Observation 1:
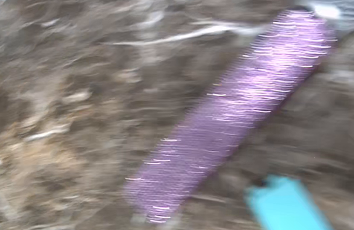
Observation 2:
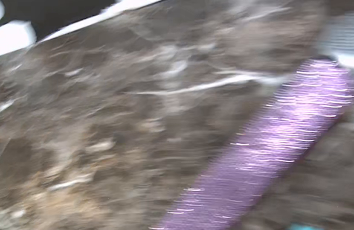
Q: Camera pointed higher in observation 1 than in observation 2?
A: no
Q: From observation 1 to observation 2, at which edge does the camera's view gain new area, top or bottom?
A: top
